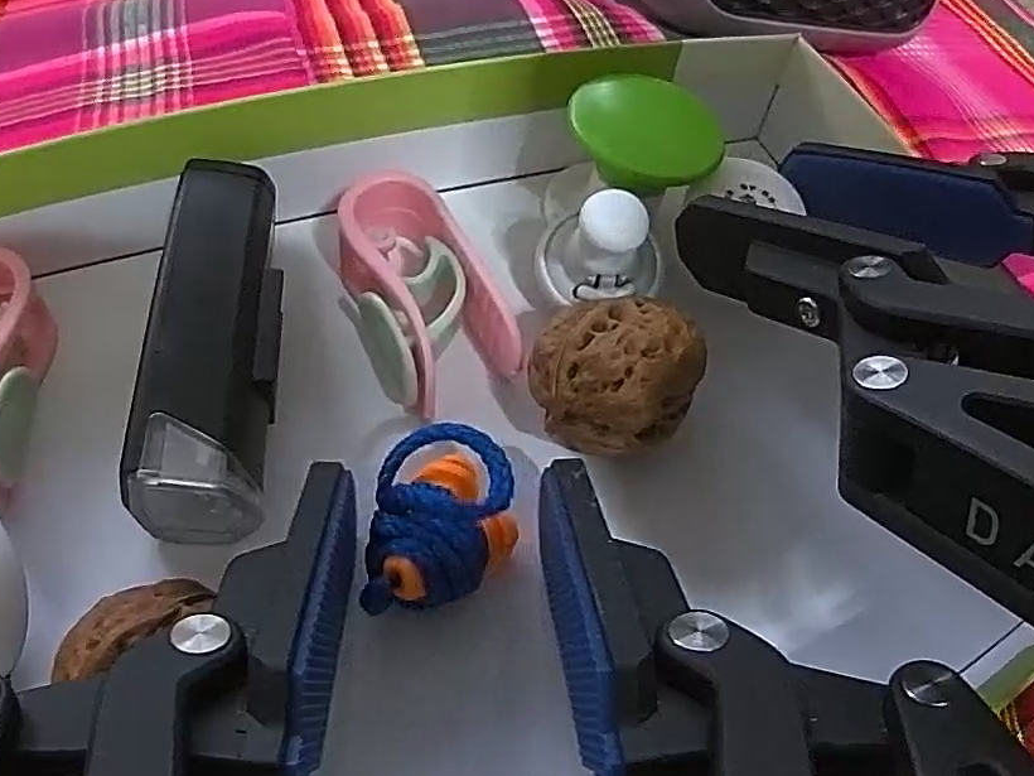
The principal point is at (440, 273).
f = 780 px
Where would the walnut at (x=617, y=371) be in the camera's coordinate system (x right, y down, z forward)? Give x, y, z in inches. 1.1, 0.5, 4.7
